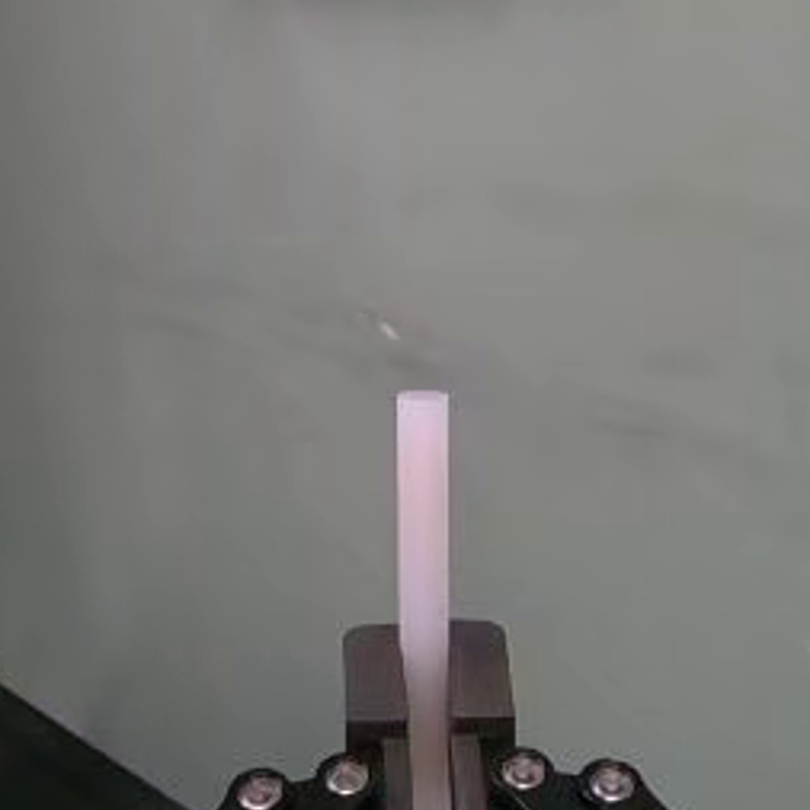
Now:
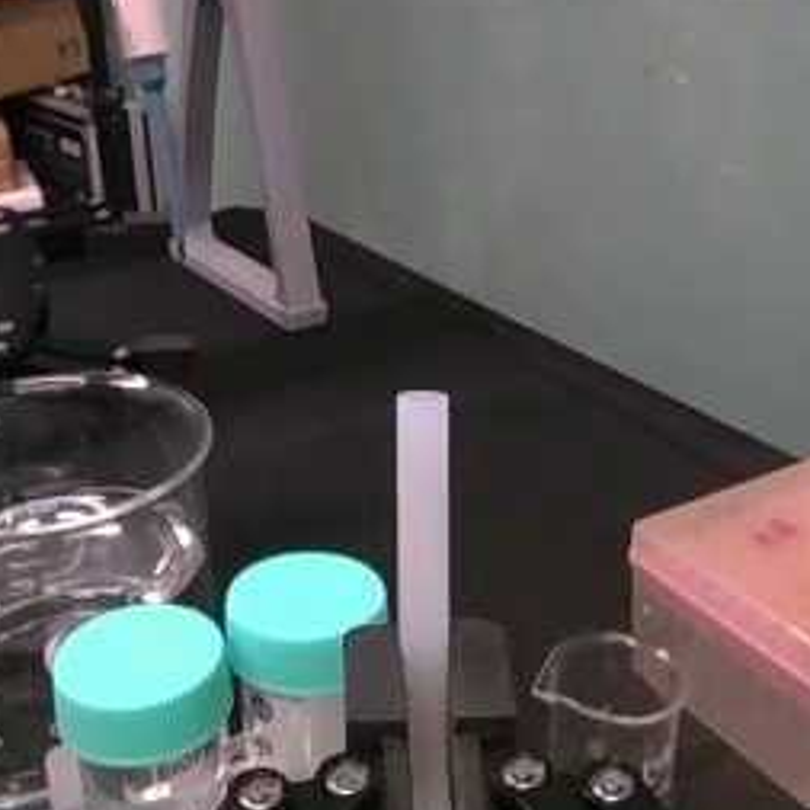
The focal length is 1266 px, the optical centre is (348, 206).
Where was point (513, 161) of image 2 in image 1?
[155, 521]
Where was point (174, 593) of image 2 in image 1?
out of view
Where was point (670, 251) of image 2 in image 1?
[311, 622]
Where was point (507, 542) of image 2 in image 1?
out of view
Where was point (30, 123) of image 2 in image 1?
out of view
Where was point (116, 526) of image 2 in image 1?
out of view
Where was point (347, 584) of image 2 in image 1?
out of view
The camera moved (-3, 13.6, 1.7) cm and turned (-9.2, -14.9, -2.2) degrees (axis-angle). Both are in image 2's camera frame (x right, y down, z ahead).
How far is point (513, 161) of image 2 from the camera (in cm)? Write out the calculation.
Match in image 1: (155, 521)
Lens distortion: small
With the camera's turn undone = (155, 521) rotated by (9.2, 14.9, 2.2) degrees = (480, 308)
Shift in y = 308 - 161 = 147 px
Pixels from centre = 308 - 206 = 102 px
Depth = (focal length × move down - pixels from centre × move ahead) / shift = (1266 × 13.6 - 102 × 1.7) / 147 = (17217.6 - 173.4) / 147 = 17044.2 / 147 = 115.9 cm
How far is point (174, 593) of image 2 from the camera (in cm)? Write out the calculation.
Match in image 1: out of view, so can't triangulate
Depth by eye ≈ 33.0 cm
